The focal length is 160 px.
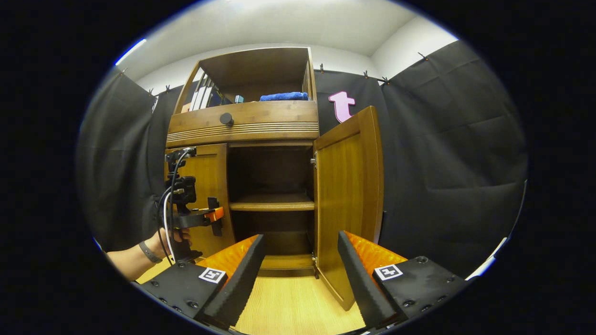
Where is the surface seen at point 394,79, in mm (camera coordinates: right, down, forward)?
(868, -906, 958)

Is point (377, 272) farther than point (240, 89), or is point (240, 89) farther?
point (240, 89)

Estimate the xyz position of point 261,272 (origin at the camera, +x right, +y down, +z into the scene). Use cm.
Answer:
(-18.5, 59.9, 58.7)

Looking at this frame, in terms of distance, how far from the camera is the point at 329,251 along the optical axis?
0.371 m

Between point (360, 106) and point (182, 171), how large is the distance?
118.9cm

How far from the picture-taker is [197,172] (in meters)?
0.445

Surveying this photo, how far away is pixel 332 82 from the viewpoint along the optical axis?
1.044 metres

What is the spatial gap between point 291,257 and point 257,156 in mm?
617

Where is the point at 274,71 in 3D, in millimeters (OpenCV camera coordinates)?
(-152, -689, 786)

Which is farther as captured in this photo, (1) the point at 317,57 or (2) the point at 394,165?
(1) the point at 317,57

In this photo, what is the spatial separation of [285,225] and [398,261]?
0.848 metres

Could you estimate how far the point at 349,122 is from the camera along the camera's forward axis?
10.09 inches

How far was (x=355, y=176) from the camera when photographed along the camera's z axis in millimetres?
247

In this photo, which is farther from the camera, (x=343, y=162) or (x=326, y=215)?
(x=326, y=215)

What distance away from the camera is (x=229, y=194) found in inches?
18.84

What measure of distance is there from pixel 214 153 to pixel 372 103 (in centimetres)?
116.9

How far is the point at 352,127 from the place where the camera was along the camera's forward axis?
245 mm

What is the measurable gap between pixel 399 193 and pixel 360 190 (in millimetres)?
934

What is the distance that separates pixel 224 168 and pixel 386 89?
1.435 meters

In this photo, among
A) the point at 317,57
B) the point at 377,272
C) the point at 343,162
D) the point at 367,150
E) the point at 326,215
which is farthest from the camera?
the point at 317,57

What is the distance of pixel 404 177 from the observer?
890 mm

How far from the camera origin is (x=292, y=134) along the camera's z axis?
0.479 m

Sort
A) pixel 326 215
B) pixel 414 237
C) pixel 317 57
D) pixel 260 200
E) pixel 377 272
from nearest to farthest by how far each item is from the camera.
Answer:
pixel 377 272
pixel 326 215
pixel 260 200
pixel 414 237
pixel 317 57
